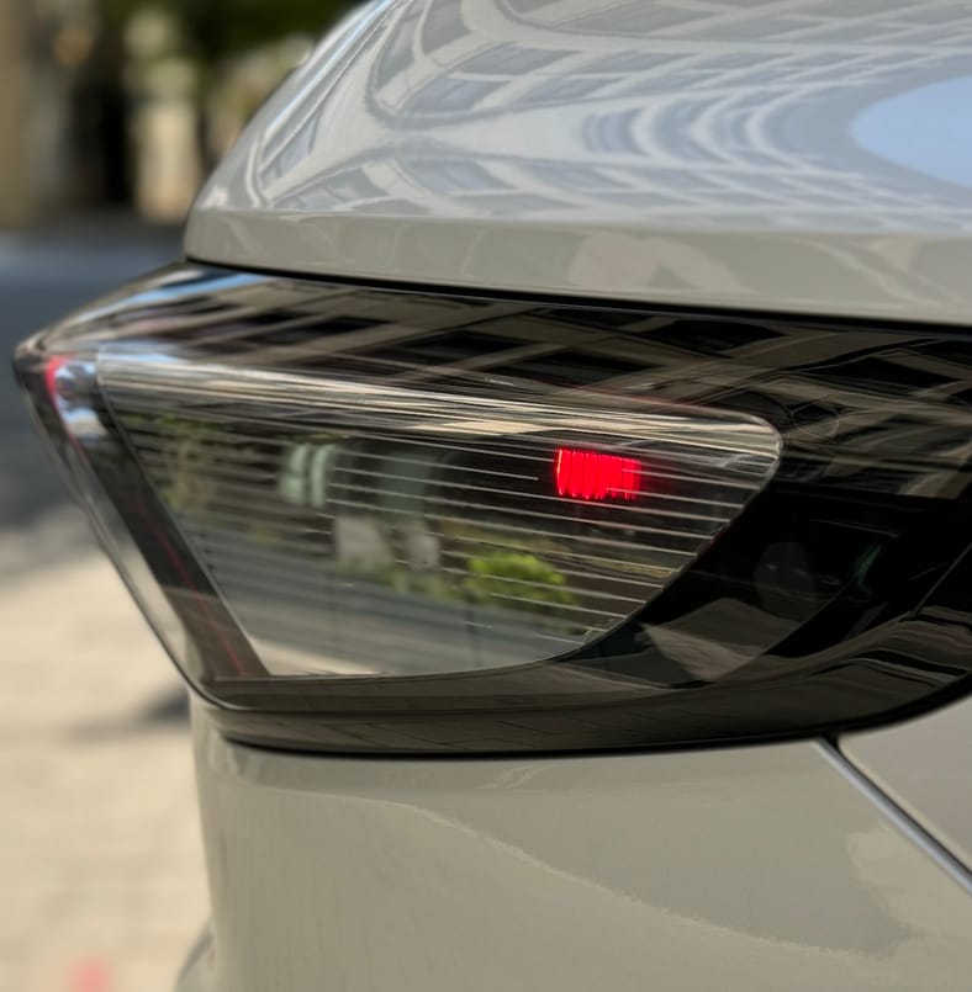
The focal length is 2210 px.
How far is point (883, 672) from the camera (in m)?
0.64
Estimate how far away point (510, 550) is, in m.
0.69
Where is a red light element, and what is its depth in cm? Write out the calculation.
Location: (596, 475)
Edge pixels: (554, 470), (640, 481)
Span in pixels = √((640 - 554)² + (481 - 470)²) = 87 px
Actual span ≈ 2.6 cm
Depth = focal length · actual span / span in pixels = 2210 · 2.6 / 87 = 66.0 cm
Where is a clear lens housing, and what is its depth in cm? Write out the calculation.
Location: (423, 507)
Edge pixels: (147, 477), (724, 526)
Span in pixels = √((724 - 147)² + (526 - 477)²) = 579 px
Actual span ≈ 18.3 cm
Depth = focal length · actual span / span in pixels = 2210 · 18.3 / 579 = 69.8 cm
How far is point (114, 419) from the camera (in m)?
0.74
